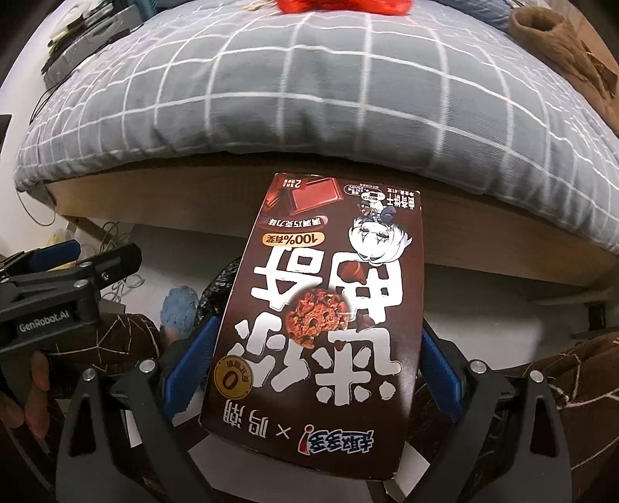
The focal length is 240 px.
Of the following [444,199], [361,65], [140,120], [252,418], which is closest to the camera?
[252,418]

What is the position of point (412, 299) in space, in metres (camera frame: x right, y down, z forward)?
(0.043, 0.021, 0.098)

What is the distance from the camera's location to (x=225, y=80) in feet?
0.365

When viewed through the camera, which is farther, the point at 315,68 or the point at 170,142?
the point at 170,142

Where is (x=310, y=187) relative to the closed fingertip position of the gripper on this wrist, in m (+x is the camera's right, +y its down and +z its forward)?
(-0.004, -0.073, 0.003)

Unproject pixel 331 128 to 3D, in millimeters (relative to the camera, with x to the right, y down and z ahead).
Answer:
(9, -69, 120)

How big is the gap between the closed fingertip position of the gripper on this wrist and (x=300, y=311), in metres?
0.034

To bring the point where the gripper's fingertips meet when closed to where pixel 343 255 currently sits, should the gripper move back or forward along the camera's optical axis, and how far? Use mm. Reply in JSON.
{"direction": "back", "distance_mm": 19}

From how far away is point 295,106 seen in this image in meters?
0.115

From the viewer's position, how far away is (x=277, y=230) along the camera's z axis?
4.71 inches

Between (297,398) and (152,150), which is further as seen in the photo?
(152,150)

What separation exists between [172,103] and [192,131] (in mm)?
29

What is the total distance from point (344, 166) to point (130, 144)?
0.183m

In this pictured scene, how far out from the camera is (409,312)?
3.73 inches

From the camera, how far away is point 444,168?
0.123 m

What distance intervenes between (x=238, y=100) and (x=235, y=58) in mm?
33

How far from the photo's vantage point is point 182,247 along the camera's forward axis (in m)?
0.630

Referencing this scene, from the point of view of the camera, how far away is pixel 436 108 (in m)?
0.102

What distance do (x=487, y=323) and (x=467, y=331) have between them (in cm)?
7.3

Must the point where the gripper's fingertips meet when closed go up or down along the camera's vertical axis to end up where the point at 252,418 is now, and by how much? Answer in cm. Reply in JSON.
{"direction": "down", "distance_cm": 2.9}

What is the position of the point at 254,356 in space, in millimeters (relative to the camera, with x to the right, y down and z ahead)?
(-25, 43, 89)

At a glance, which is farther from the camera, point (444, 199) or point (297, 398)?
point (444, 199)

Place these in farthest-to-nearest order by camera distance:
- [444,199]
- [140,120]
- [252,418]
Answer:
1. [444,199]
2. [140,120]
3. [252,418]

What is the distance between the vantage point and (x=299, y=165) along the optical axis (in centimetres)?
18.3

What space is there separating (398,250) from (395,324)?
0.036m

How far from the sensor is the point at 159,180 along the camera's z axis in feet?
0.709

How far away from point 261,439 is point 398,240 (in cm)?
10.9
